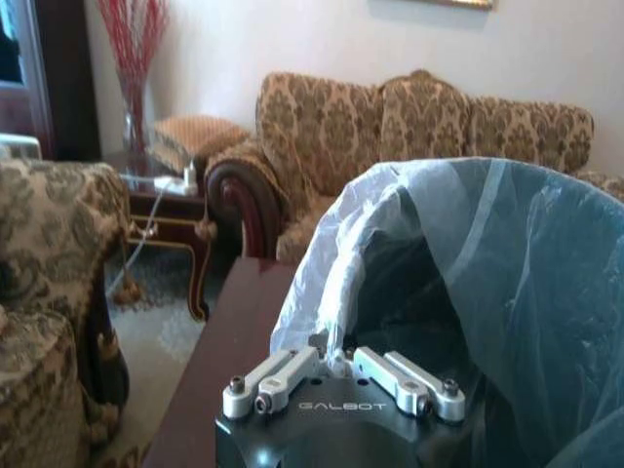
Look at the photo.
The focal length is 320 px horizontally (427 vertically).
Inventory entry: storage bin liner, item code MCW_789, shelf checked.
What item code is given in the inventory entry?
MCW_789
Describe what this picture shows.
A robot gripper is in front of a bin lined with a translucent plastic bag, in a living room with ornate patterned seating, a small dark wooden table and a vase of red stems.
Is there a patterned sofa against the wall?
Yes, a sofa with a patterned fabric stands against the wall.
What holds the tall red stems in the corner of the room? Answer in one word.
Vase
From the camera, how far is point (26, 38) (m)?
~1.65 meters
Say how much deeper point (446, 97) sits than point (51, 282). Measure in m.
~1.07 meters
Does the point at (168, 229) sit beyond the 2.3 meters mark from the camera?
nope
